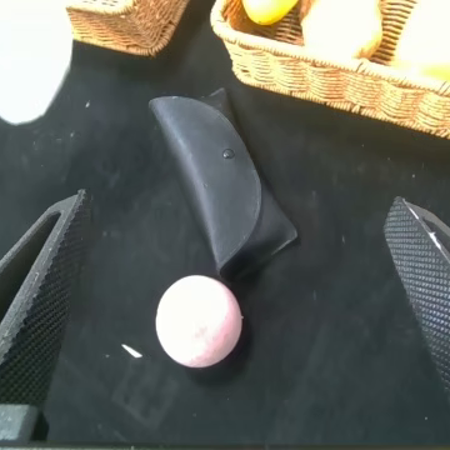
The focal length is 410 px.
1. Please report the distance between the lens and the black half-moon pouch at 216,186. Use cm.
roughly 32.9 centimetres
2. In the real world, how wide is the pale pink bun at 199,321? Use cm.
roughly 6.7 centimetres
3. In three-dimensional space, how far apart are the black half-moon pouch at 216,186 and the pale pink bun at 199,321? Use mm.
roughly 107 millimetres
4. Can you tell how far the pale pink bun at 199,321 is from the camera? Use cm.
roughly 29.8 centimetres
